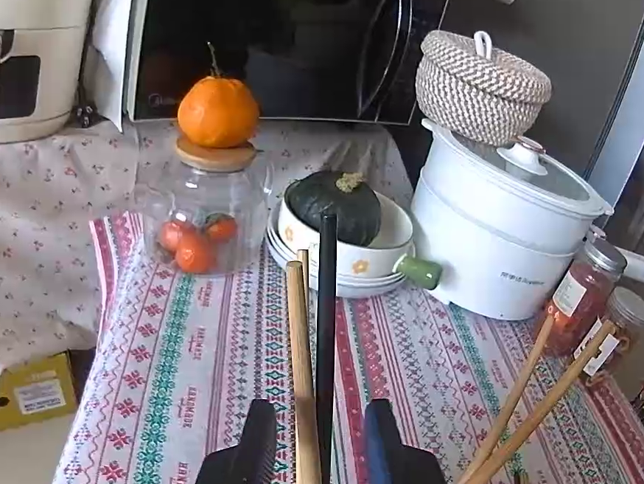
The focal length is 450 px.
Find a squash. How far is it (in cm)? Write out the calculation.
Position in the image: (329, 191)
Edges: (294, 182), (380, 221)
Size in the image = sqrt((380 - 294)^2 + (221 - 182)^2) = 94 px
Actual size: about 10.1 cm
Distance from the camera = focal length * actual size / size in the image = 450 * 10.1 / 94 = 48.4 cm
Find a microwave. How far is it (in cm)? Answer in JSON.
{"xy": [317, 21], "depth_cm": 50.8}
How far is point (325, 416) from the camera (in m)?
0.143
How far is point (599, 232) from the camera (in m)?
0.553
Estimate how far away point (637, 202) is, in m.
0.706
